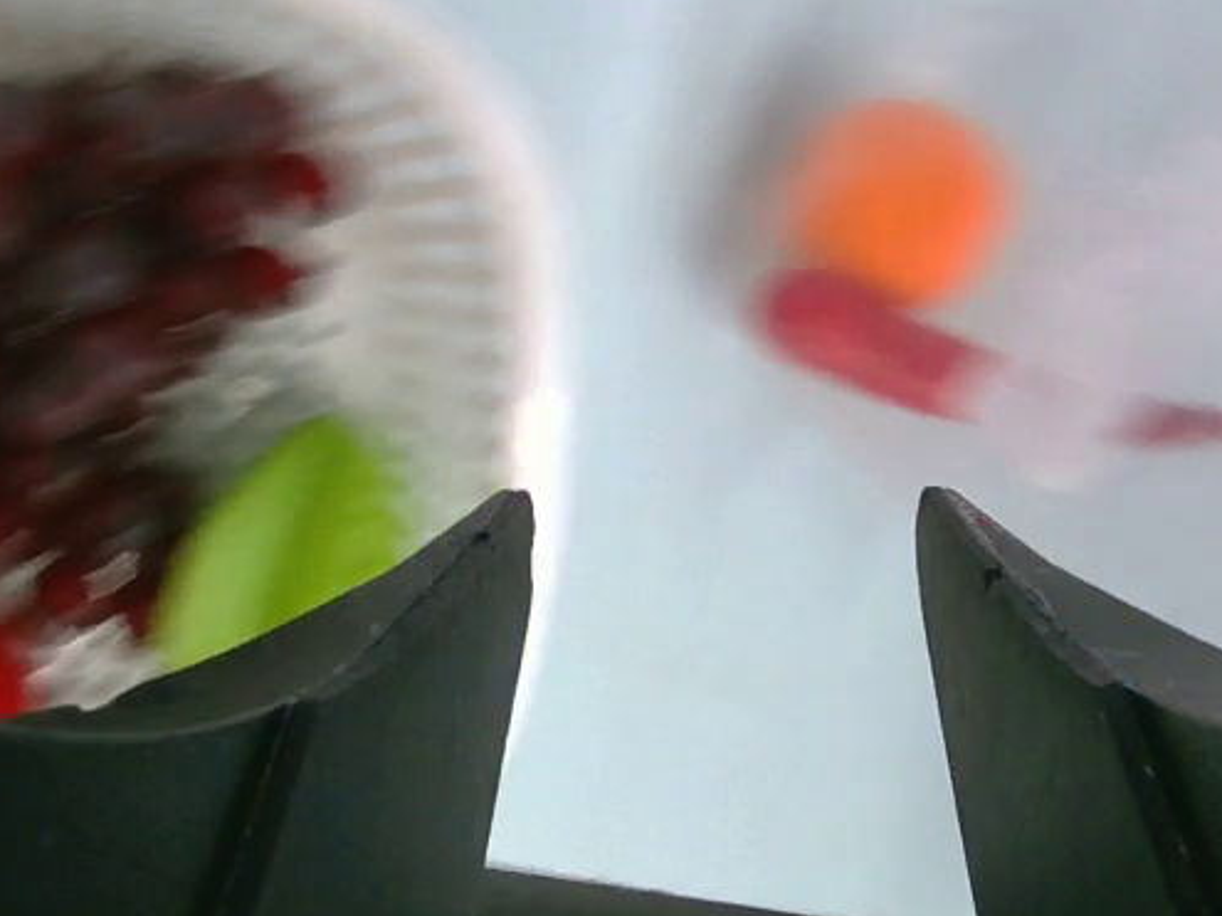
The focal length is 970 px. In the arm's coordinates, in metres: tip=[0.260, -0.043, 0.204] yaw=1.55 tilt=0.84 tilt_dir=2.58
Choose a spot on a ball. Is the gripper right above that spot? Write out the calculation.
Ball: at (897, 198)
Going straight down, the gripper lands at: (487, 383)
Offset right in the picture ≈ 0.199 m
Offset up in the picture ≈ 0.050 m
Picture right, in the arm's axes = (cos(yaw), sin(yaw)) = (cos(1.55), sin(1.55)) = (0.021, 1.000)
Picture up, in the arm's axes = (-sin(yaw), cos(yaw)) = (-1.000, 0.021)
Move = offset right * picture right + offset up * picture up = 0.199 * (0.021, 1.000) + 0.050 * (-1.000, 0.021) = (-0.046, 0.200) m
New position = tip + move = (0.260, -0.043) + (-0.046, 0.200) = (0.214, 0.157) m
Length of the move = sqrt((-0.046)^2 + 0.200^2) = 0.205 m
Lined up (within 0.02 m)? 0.205 >= 0.02, so no
